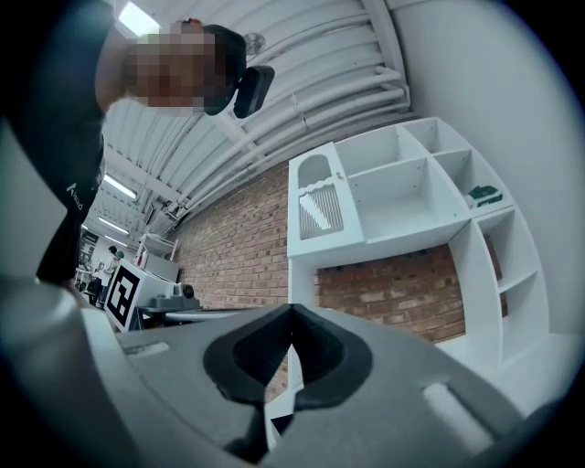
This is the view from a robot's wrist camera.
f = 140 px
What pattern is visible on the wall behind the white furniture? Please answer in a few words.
A brick pattern
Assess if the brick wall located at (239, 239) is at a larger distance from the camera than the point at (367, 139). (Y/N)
Y
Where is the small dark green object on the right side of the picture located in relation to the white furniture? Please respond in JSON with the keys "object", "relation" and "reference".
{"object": "small dark green object", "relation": "in", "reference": "white furniture compartment"}
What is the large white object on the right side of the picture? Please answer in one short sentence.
It is a white shelving unit with open compartments and a door.
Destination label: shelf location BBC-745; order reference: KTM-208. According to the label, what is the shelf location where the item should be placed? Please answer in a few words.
Shelf location BBC-745
